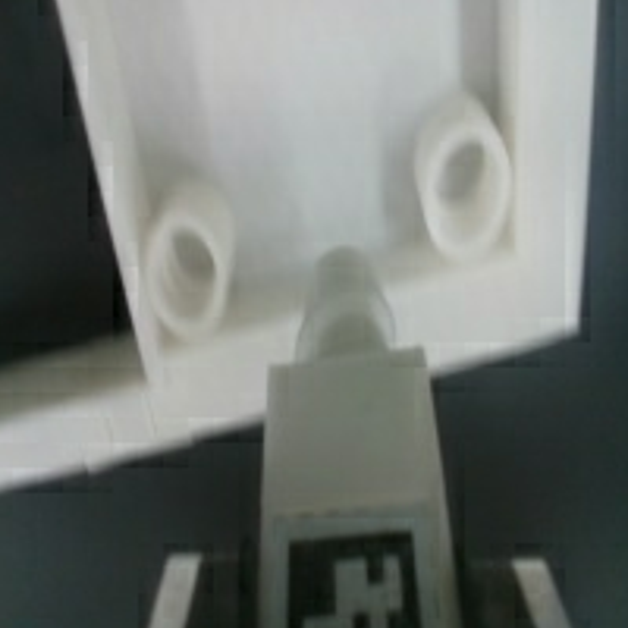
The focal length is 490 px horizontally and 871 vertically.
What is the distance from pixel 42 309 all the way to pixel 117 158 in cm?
7.2

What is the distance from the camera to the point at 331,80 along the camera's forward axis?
20.5 cm

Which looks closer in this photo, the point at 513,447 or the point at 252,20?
the point at 252,20

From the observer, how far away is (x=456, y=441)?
0.861 feet

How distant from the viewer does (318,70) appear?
20.4 centimetres

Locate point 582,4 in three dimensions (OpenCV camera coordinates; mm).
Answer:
(94, -61, 173)

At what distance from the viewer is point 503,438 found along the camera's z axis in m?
0.262

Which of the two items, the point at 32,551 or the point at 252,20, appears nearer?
the point at 252,20

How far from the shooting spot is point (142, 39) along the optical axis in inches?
7.89

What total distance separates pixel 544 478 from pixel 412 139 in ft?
0.452

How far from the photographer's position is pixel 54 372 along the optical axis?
0.237 meters

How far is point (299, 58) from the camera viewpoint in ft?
0.664

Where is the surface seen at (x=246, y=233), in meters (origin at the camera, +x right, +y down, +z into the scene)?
(-0.030, -0.020, 0.224)

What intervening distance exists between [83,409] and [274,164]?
0.346 feet

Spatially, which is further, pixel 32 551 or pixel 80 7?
pixel 32 551

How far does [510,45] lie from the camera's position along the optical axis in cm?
18.5

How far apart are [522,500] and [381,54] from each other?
0.164 m
